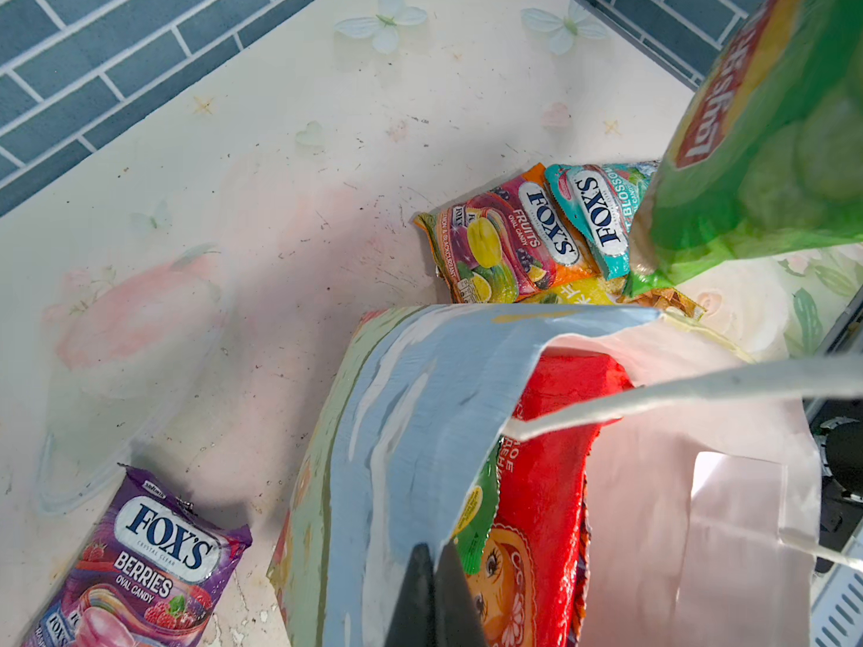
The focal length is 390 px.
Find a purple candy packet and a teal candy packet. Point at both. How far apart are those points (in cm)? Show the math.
Purple candy packet: pixel (137, 596), depth ~ 31.1 cm
Teal candy packet: pixel (596, 192), depth ~ 38.6 cm
Offset in the image plane ~ 50.8 cm
Depth offset = 38.6 - 31.1 = 7.5 cm
Total distance = sqrt(offset in the image plane**2 + depth offset**2) = sqrt(50.8**2 + 7.5**2) = 51.4 cm
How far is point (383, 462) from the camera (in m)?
0.121
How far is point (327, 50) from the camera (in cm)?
49.1
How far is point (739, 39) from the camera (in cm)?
18.4
